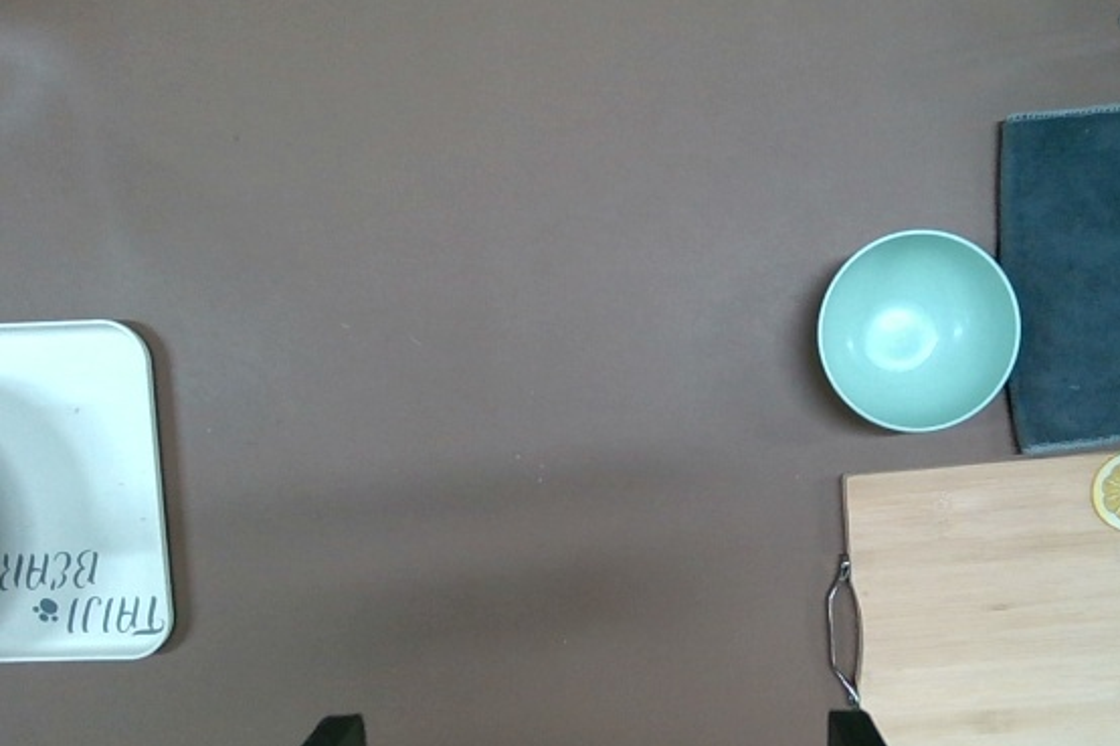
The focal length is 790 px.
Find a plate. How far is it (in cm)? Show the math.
Location: (83, 516)
Edge pixels: (86, 322), (86, 658)
Size in the image = 658 − 322 = 336 px
True size ≈ 26.4 cm
Distance from the camera = focal length × true size / size in the image = 790 × 26.4 / 336 = 62.1 cm
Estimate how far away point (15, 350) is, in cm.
59.7
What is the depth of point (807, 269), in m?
0.566
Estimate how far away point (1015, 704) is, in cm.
57.4
